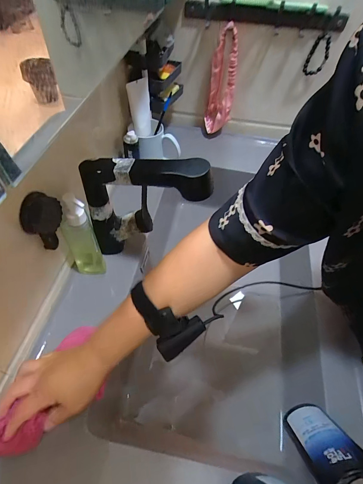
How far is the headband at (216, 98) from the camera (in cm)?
66.3
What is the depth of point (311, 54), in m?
0.615
